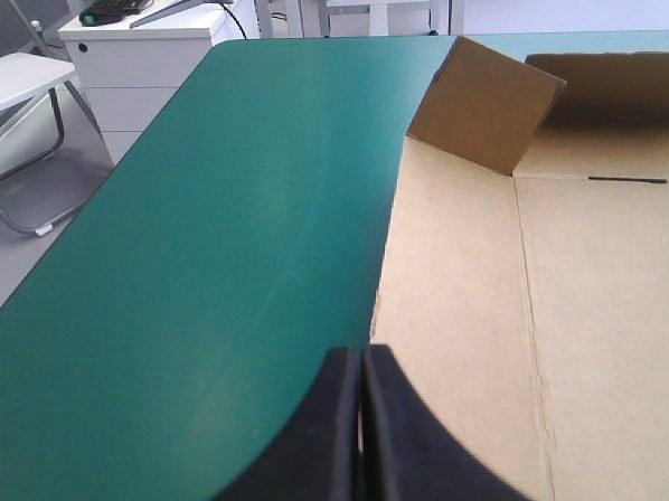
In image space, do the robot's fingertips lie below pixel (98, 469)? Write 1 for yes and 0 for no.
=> 0
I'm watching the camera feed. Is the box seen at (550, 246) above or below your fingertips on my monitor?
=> above
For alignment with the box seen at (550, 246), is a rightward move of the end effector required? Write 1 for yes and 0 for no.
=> 1
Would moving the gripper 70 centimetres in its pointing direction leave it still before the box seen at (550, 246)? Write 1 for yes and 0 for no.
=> 0
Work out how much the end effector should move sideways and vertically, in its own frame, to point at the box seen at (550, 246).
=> 14.7 centimetres right, then 7.7 centimetres down
